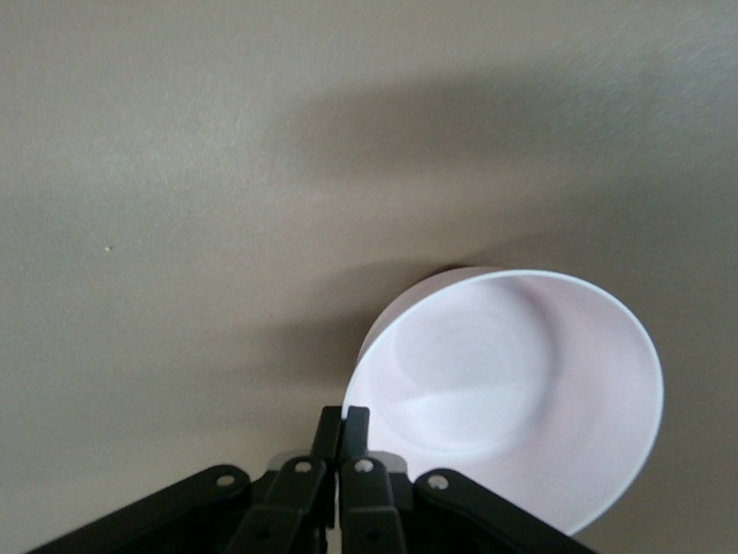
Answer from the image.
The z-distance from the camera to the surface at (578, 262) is 18.7 centimeters.
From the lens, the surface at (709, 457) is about 21.4 centimeters away.
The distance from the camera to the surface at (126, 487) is 21.7 centimeters.
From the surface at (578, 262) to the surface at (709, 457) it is 12.3 centimeters.
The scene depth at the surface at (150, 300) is 19.1 centimeters.
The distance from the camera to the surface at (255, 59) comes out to 16.5 centimeters.
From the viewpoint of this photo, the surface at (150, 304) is 19.1 centimeters away.
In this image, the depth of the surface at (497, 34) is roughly 16.3 centimeters.
